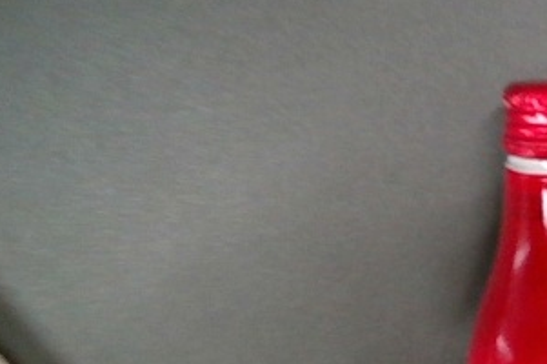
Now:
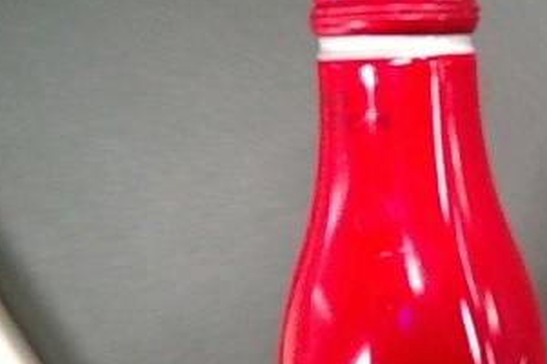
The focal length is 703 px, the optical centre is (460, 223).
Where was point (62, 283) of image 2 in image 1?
[53, 334]
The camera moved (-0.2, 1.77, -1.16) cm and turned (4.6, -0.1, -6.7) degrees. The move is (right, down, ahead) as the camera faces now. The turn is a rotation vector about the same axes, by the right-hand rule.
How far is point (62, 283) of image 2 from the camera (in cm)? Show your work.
Same point in image 1: (53, 334)
Lens distortion: small
Without the rotation = (53, 334) rotated by (-4.6, 0.1, 6.7) degrees = (36, 343)
Parallax in y = 343 - 283 = 60 px
Pixels from centre = 343 - 223 = 120 px
Depth = (focal length · move down - pixels from centre · move ahead) / parallax = (703 · 1.77 - 120 · (-1.16)) / 60 = (1244.31 - (-139.2)) / 60 = 1383.51 / 60 = 23.1 cm
